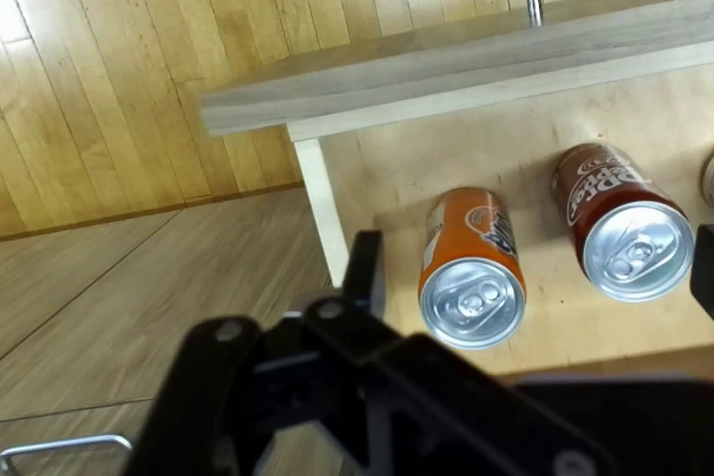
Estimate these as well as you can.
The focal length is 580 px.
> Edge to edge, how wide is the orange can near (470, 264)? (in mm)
About 50 mm.
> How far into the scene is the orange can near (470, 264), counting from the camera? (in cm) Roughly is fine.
Maybe 29 cm.
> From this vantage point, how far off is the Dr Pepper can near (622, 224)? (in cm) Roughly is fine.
It's about 28 cm away.
